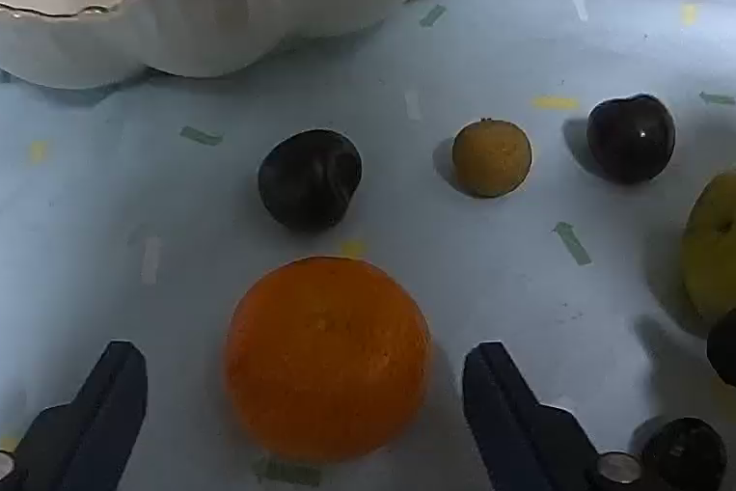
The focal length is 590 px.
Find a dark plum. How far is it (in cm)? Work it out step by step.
Location: (311, 180)
Opposite edges: (273, 218), (350, 140)
Size in the image = √((350 − 273)² + (218 − 140)²) = 110 px
Actual size ≈ 3.0 cm
Depth = focal length × actual size / size in the image = 590 × 3.0 / 110 = 16.1 cm
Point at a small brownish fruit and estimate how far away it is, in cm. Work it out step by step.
Location: (491, 158)
Opposite edges: (489, 199), (491, 119)
Size in the image = √((491 − 489)² + (199 − 119)²) = 80 px
Actual size ≈ 2.3 cm
Depth = focal length × actual size / size in the image = 590 × 2.3 / 80 = 17.0 cm
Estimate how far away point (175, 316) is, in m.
0.152
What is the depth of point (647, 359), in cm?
13.0
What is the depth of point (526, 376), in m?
0.132
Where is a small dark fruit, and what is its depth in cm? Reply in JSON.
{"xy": [684, 455], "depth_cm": 10.4}
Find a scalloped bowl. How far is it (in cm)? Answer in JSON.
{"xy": [214, 26], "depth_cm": 15.4}
